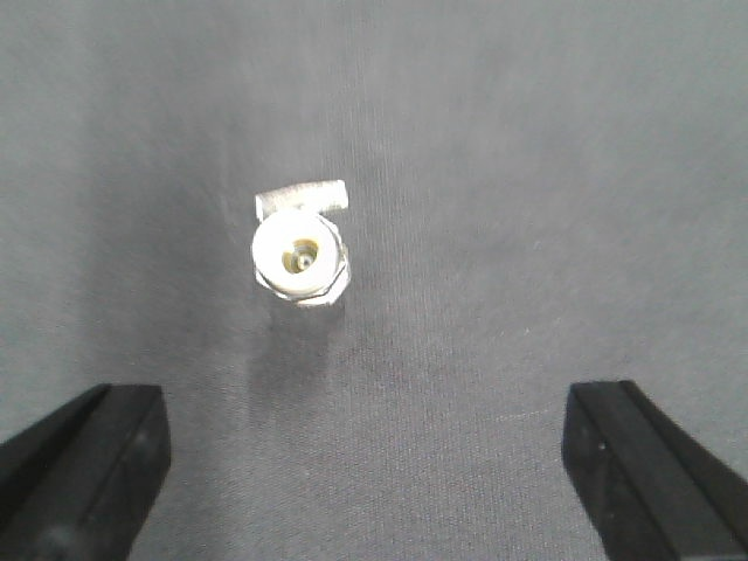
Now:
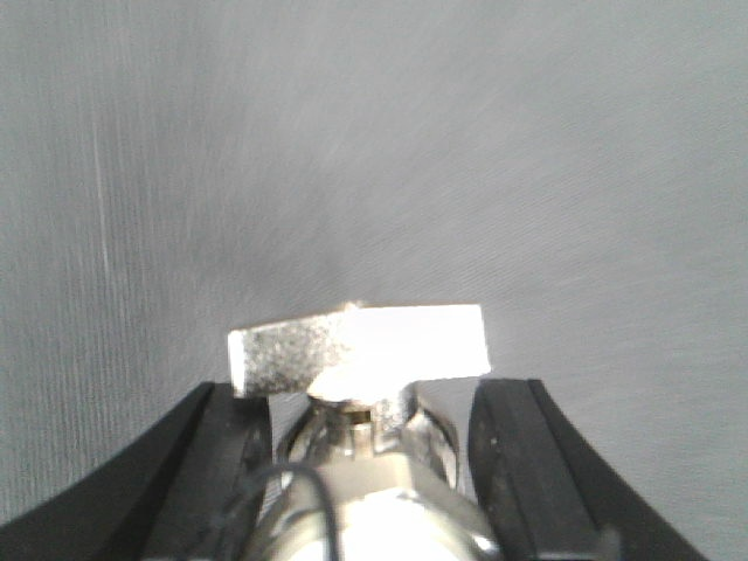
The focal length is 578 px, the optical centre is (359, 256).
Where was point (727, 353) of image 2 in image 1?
[689, 303]
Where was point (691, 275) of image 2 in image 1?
[671, 243]
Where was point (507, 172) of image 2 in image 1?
[544, 149]
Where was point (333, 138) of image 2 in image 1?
[415, 107]
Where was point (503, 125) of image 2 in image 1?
[546, 113]
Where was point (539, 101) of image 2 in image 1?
[576, 97]
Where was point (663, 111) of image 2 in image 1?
[671, 117]
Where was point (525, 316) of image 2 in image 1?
[542, 257]
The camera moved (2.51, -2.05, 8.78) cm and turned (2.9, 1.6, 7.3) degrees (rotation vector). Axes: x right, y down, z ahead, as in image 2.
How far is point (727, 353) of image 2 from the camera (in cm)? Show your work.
Match in image 1: (689, 303)
Lens distortion: small
Without the rotation = (689, 303) rotated by (-2.9, -1.6, -7.3) degrees = (674, 291)
Parallax in y = 291 - 353 = -62 px
Pixels from centre = 291 - 256 = 35 px
Depth = (focal length × move down - pixels from centre × move ahead) / parallax = (578 × (-2.05) - 35 × 8.78) / (-62) = (-1184.9 - 307.3) / (-62) = -1492.2 / (-62) = 24.1 cm
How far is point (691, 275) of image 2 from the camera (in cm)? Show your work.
Match in image 1: (671, 243)
Lens distortion: small
Without the rotation = (671, 243) rotated by (-2.9, -1.6, -7.3) degrees = (648, 234)
Parallax in x = 648 - 691 = -43 px
Pixels from centre = 648 - 359 = 289 px
Depth = (focal length × move right - pixels from centre × move ahead) / parallax = (578 × 2.51 - 289 × 8.78) / (-43) = (1450.78 - 2537.42) / (-43) = -1086.64 / (-43) = 25.3 cm
